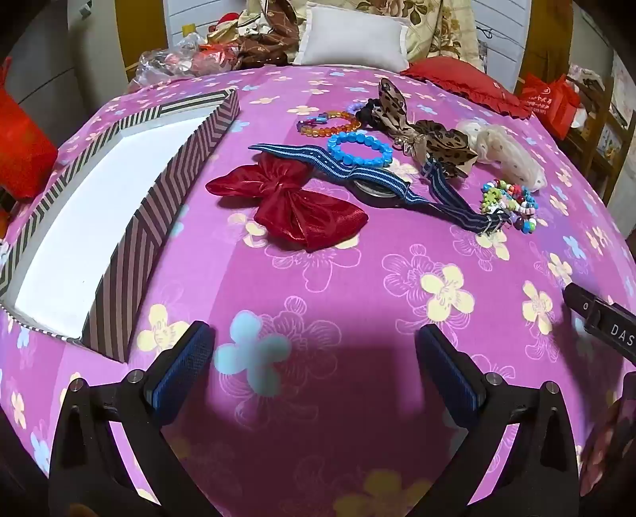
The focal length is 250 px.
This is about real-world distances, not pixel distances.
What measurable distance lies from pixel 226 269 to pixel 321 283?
5.6cm

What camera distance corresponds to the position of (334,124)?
0.832ft

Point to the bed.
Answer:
[358, 302]

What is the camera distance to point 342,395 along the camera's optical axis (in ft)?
0.320

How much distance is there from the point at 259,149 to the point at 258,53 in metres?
0.763

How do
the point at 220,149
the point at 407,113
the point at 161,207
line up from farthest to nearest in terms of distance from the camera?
the point at 407,113, the point at 220,149, the point at 161,207

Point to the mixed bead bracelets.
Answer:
(509,203)

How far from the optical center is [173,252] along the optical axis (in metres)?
0.143

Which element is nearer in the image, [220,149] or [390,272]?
[390,272]

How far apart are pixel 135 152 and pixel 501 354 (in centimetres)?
41.8

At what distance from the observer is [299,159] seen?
0.176 metres

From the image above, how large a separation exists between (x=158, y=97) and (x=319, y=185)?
24.16 inches

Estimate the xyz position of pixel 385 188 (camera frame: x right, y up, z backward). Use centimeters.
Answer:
(5.0, 5.1, -16.4)

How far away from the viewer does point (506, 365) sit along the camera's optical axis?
0.098 meters

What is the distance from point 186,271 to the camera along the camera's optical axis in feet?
0.442

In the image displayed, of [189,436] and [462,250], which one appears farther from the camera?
[462,250]

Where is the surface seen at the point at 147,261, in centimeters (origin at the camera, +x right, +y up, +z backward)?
(-10.3, -0.1, -12.6)

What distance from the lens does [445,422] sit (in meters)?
0.086

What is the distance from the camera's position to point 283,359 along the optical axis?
0.352ft
